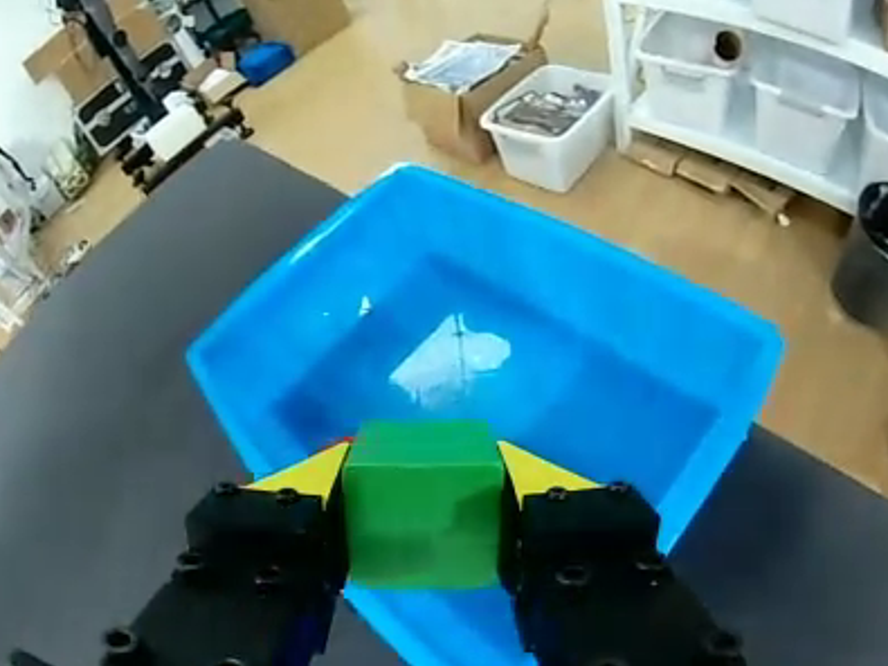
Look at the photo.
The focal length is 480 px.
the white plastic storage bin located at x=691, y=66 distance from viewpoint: 98.0 cm.
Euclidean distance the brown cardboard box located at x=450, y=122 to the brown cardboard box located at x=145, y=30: 261.2 cm.
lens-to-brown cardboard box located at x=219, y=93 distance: 255.1 cm.
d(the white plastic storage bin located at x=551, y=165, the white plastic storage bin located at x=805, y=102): 73.9 cm.
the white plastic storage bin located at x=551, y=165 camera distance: 131.5 cm.
